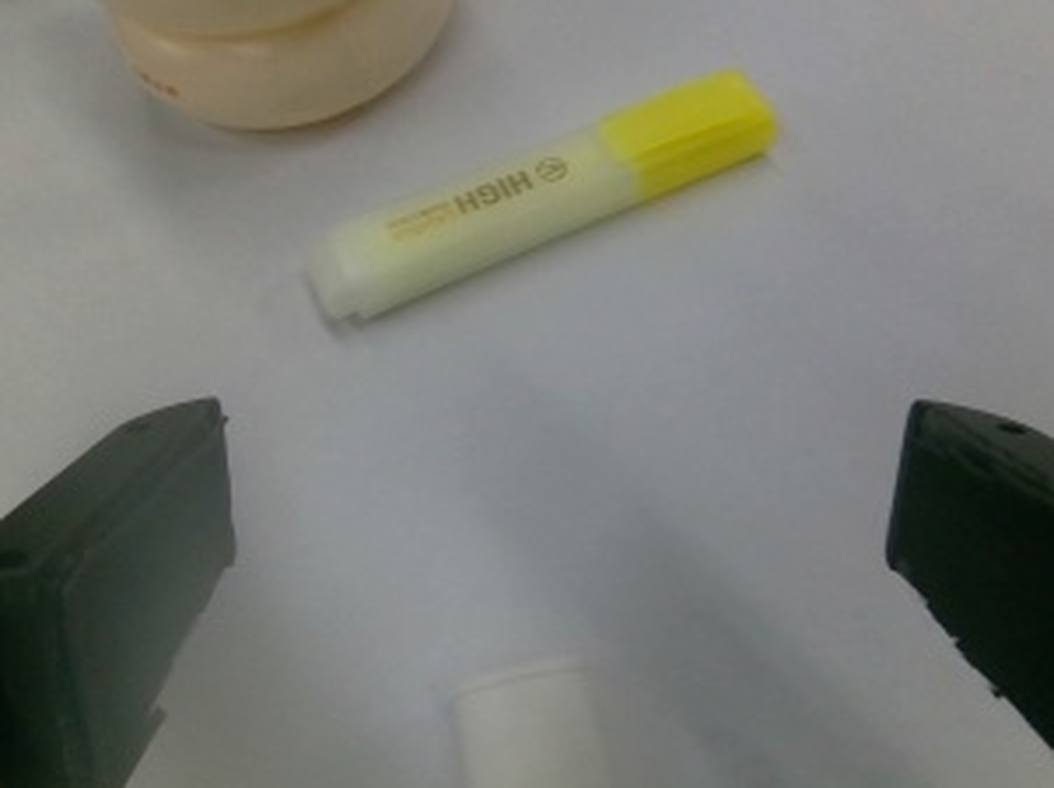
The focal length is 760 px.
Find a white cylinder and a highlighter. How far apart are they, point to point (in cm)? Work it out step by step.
White cylinder: pixel (530, 737), depth ~ 14.1 cm
Highlighter: pixel (544, 197), depth ~ 18.3 cm
Offset across the image ~ 11.0 cm
Depth offset = 18.3 - 14.1 = 4.2 cm
Straight-line distance = sqrt(offset across the image**2 + depth offset**2) = sqrt(11.0**2 + 4.2**2) = 11.8 cm
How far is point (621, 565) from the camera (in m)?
0.15
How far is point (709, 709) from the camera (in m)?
0.14
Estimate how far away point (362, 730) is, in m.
0.14
